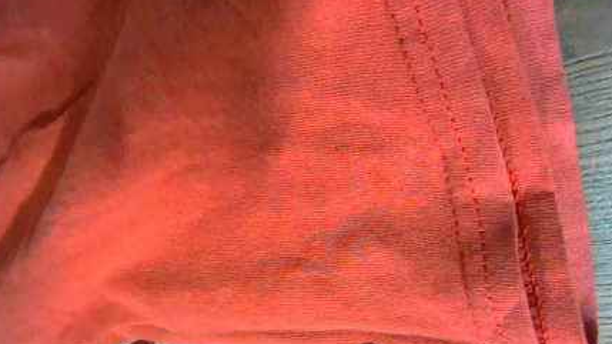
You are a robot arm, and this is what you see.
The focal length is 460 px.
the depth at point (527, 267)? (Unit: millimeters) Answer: 126 mm
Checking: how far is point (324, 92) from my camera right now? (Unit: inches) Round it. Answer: 5 in
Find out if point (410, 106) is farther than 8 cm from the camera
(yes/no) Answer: yes
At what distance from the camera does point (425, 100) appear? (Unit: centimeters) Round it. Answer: 11 cm
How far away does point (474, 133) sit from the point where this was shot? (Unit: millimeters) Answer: 116 mm
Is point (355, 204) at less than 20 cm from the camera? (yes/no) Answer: yes
